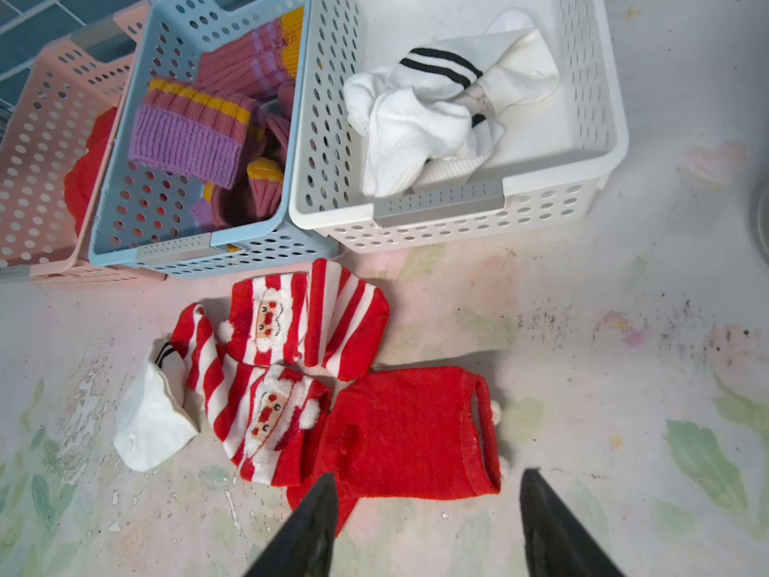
**Question:** Left or right: where is the plain red sock at (404, 429) relative to the jaws?
**Answer:** Left

**Question:** From this vantage point, how far off is the plain red sock at (404, 429)? Round it.
**Answer:** 24 centimetres

**Question:** Is the white sock at (152, 420) left or right of the gripper, and by how much? Round it.
**Answer:** Left: 25 centimetres

**Question:** How far forward is the white sock at (152, 420), measured from the fingertips along where the gripper points? Round it.
**Answer:** 16 centimetres

